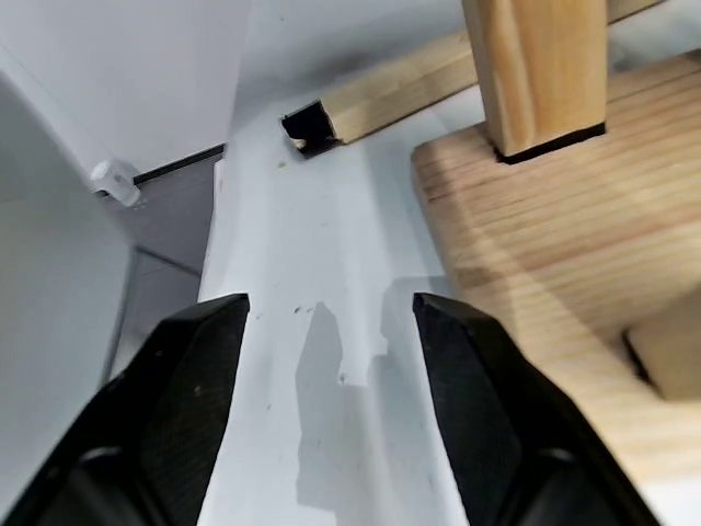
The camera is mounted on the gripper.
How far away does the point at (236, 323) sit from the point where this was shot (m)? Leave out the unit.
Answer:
0.094
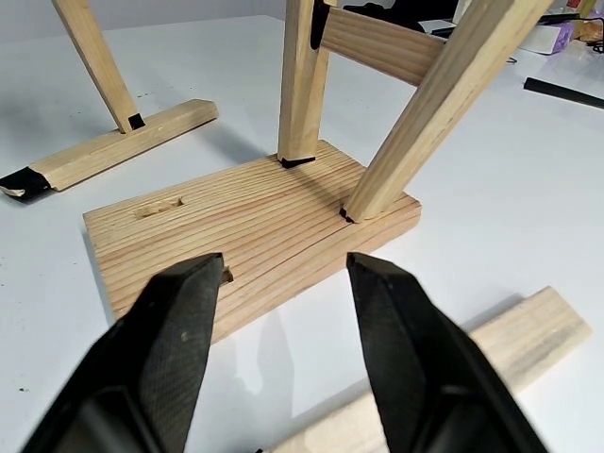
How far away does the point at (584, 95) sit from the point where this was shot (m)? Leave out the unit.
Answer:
0.485
